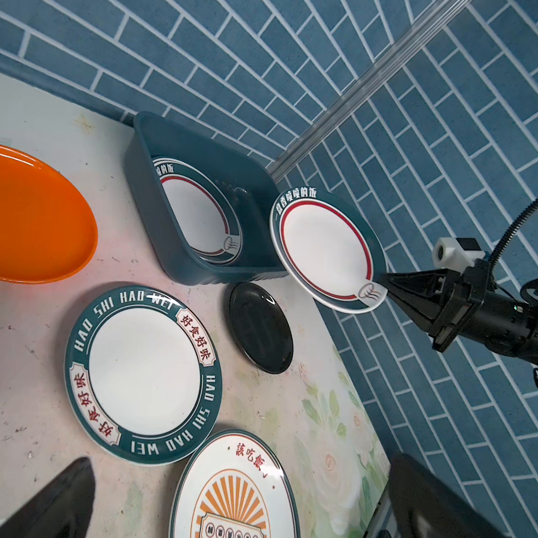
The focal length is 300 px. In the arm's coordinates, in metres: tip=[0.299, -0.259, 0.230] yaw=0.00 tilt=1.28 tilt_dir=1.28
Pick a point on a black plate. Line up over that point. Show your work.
Black plate: at (256, 318)
Going straight down, the gripper lands at: (24, 527)
Gap right in the image ≈ 0.233 m
Gap up in the image ≈ 0.273 m
Image right, in the arm's axes = (cos(yaw), sin(yaw)) = (cos(0.00), sin(0.00)) = (1.000, 0.000)
Image up, in the arm's axes = (-sin(yaw), cos(yaw)) = (0.000, 1.000)
Move = gap right × image right + gap up × image up = 0.233 × (1.000, 0.000) + 0.273 × (0.000, 1.000) = (0.233, 0.273) m
New position = tip + move = (0.299, -0.259) + (0.233, 0.273) = (0.532, 0.014) m
Length of the move = √(0.233² + 0.273²) = 0.359 m
Already lined up (within 0.02 m)? 0.359 ≥ 0.02, so no
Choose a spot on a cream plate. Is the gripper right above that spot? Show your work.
Cream plate: at (235, 496)
Going straight down, the gripper lands at: (24, 527)
Gap right in the image ≈ 0.201 m
Gap up in the image ≈ 0.036 m
Image right, in the arm's axes = (cos(yaw), sin(yaw)) = (cos(0.00), sin(0.00)) = (1.000, 0.000)
Image up, in the arm's axes = (-sin(yaw), cos(yaw)) = (0.000, 1.000)
Move = gap right × image right + gap up × image up = 0.201 × (1.000, 0.000) + 0.036 × (0.000, 1.000) = (0.201, 0.036) m
New position = tip + move = (0.299, -0.259) + (0.201, 0.036) = (0.500, -0.223) m
Length of the move = √(0.201² + 0.036²) = 0.204 m
Lined up (within 0.02 m)? 0.204 ≥ 0.02, so no
